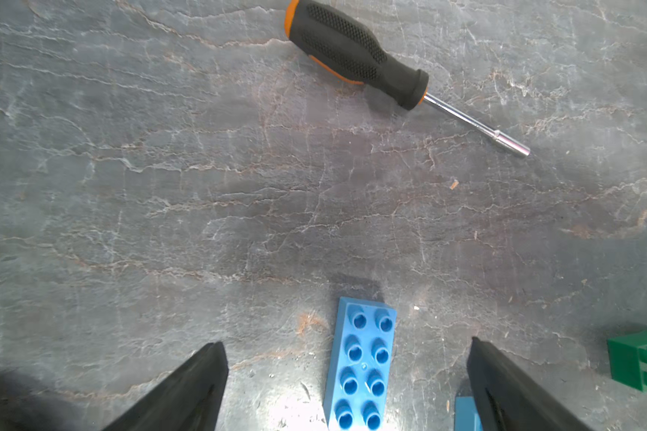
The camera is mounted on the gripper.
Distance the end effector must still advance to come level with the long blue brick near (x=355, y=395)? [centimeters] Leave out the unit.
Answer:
2.0
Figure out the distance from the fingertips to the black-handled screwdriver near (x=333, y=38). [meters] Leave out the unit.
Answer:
0.155
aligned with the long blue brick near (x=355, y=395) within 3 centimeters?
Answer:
No
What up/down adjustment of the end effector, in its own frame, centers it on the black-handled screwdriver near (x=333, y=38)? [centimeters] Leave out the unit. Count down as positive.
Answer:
-11.0
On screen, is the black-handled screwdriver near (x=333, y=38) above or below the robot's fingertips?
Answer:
Above
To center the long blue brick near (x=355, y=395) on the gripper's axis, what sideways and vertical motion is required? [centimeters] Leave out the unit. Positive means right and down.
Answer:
[0.7, 5.6]
